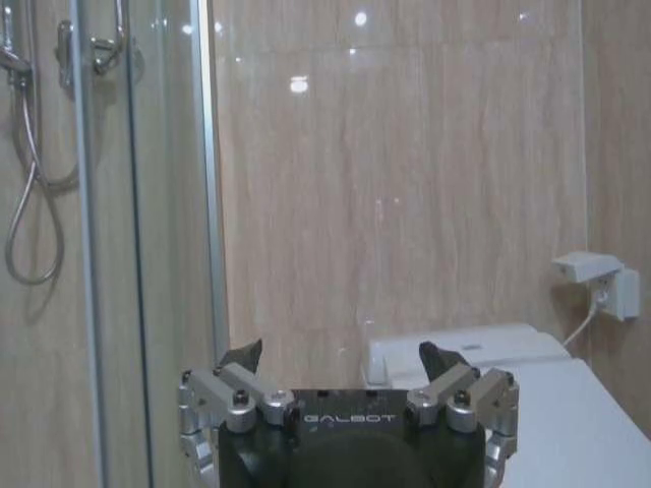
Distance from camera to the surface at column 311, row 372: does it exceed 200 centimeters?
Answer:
No.
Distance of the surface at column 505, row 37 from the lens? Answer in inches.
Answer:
Roughly 37.6 inches.
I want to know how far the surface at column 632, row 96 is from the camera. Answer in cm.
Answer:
That's 79.8 centimeters.
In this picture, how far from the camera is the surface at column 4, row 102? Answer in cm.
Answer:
Somewhere near 84.6 centimeters.
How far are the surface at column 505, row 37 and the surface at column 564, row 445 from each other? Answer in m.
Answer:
Roughly 0.850 meters.
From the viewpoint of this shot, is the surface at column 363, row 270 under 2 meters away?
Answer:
Yes.
